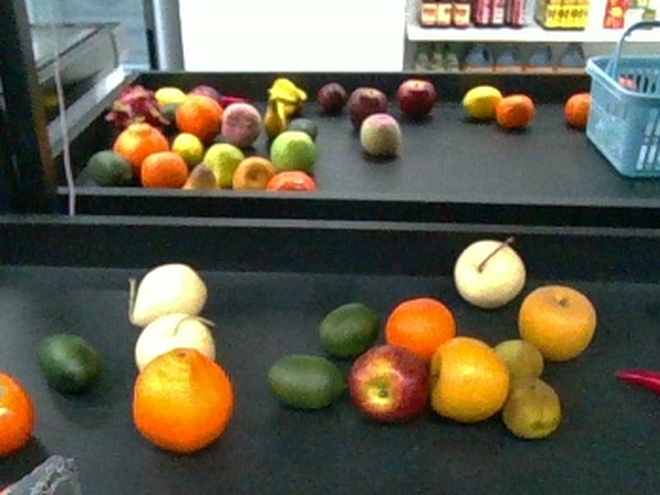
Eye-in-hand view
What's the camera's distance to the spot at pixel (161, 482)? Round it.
0.69m.

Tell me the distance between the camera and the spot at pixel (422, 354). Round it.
0.82m.

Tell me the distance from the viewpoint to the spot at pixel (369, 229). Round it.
1.04m.

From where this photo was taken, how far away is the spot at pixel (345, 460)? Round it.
0.71m.

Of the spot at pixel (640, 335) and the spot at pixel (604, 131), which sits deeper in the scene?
The spot at pixel (604, 131).

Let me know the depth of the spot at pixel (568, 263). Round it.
1.05m.

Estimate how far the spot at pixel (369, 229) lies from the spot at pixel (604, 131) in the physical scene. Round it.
0.74m.

